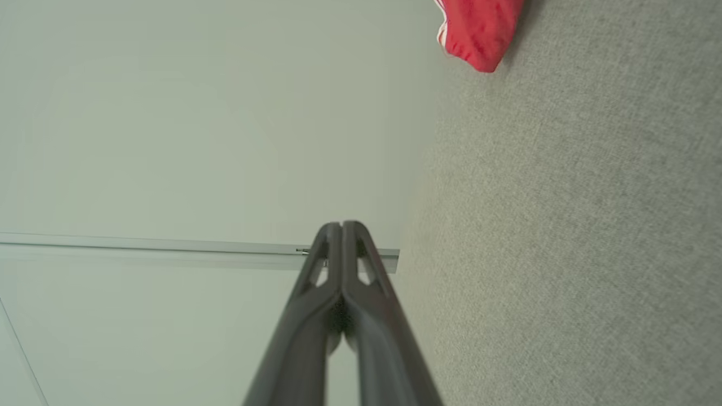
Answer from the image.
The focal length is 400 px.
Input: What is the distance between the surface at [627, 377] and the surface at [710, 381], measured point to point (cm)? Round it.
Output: roughly 3 cm
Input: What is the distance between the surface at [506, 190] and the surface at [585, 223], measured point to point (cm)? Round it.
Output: roughly 6 cm
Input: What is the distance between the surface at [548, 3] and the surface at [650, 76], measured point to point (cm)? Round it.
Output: roughly 7 cm
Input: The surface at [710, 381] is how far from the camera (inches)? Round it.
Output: I'd estimate 5 in.
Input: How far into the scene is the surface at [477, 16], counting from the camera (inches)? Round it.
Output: Around 9 in.
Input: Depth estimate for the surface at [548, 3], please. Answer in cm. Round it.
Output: Around 19 cm.
